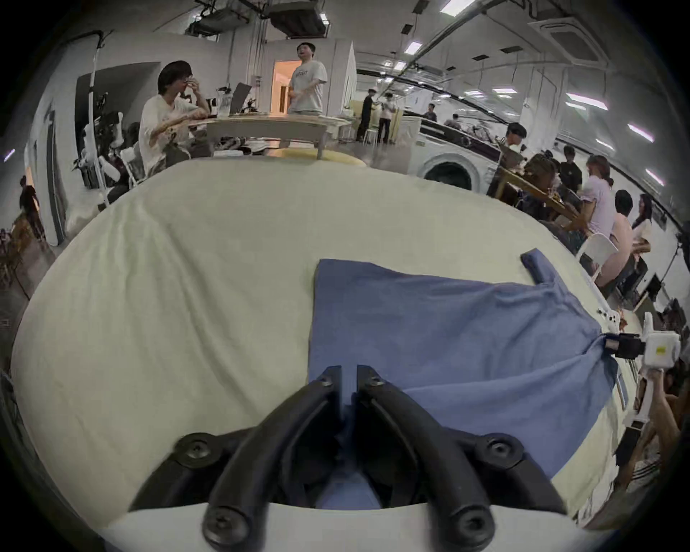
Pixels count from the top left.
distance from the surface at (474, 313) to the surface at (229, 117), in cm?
121.0 centimetres

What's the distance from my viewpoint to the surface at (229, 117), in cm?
69.9 centimetres

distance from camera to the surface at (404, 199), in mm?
517 millimetres

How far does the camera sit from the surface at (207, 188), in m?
0.416 metres

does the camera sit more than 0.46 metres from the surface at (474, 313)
Nope

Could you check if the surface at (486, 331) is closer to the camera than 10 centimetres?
Nope

